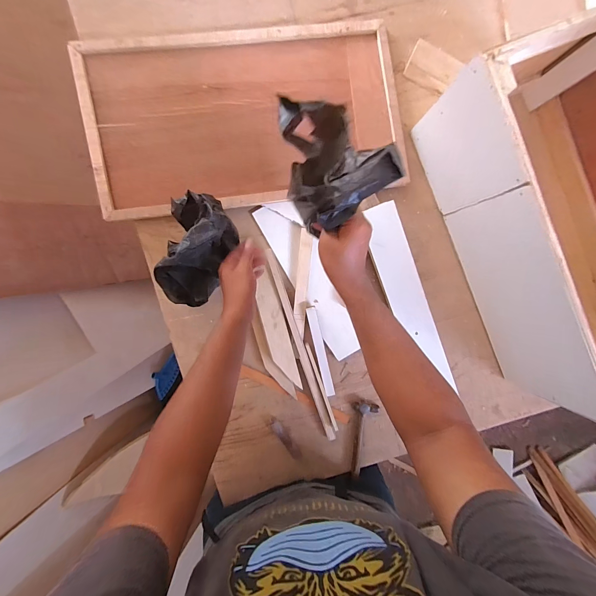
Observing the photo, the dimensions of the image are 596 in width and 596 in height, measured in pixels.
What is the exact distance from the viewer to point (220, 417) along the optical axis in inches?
17.38

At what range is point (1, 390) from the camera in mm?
786

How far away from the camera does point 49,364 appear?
0.874 m

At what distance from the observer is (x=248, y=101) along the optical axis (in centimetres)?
59.8

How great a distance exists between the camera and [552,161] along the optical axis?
24.89 inches

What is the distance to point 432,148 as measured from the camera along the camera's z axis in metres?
0.592

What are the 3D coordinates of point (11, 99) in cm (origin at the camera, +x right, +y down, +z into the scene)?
(-89.5, -62.1, 93.2)

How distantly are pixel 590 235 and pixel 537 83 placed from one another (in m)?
0.332

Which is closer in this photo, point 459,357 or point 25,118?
point 459,357

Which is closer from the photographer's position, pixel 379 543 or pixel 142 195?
pixel 379 543

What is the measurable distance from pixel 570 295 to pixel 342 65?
0.591m

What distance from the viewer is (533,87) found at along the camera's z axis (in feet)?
1.980

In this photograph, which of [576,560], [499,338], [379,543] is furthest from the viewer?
[499,338]

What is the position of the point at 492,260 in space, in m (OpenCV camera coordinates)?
(0.412, -0.079, 0.632)

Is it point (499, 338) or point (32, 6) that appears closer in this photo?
point (499, 338)

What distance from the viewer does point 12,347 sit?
0.811 m

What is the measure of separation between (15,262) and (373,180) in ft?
3.314

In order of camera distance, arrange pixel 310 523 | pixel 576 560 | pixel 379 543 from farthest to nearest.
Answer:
pixel 310 523
pixel 379 543
pixel 576 560

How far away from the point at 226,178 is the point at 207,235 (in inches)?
7.44

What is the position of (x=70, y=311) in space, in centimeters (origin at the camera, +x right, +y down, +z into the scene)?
(-70.2, 4.0, 91.8)

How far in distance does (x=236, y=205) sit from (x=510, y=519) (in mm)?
604

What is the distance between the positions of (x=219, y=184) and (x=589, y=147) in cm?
72.5

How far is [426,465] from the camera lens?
1.169 ft
